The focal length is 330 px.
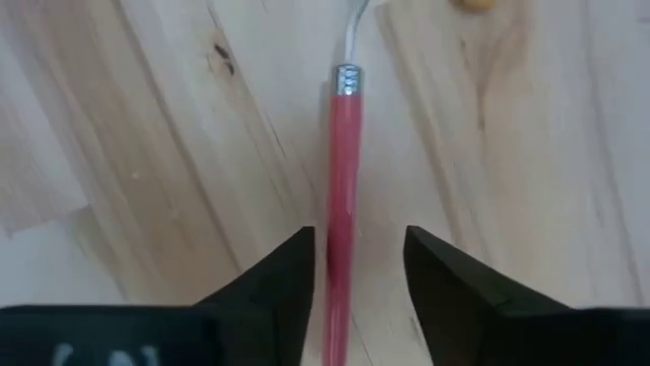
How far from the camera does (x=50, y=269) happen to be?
10.3 centimetres

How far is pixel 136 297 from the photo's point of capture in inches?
4.26

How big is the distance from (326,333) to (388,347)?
25 mm

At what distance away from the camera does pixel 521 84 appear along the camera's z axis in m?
0.12

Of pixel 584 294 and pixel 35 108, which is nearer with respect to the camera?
pixel 35 108

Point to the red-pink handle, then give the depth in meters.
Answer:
(343, 203), 0.111 meters

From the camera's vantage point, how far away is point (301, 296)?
0.263 feet

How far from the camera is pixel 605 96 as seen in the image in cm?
12.4

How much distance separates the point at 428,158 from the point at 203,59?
0.08 metres

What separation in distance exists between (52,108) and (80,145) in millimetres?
13

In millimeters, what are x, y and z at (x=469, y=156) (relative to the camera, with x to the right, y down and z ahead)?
(51, -11, 119)

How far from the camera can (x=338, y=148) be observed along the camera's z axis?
10.9 cm

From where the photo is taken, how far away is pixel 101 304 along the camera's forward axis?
107 millimetres

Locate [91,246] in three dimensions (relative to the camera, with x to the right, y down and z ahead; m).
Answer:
(-0.076, 0.020, 0.104)

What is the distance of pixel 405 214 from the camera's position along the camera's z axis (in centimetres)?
11.8

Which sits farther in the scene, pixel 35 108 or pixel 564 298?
pixel 564 298
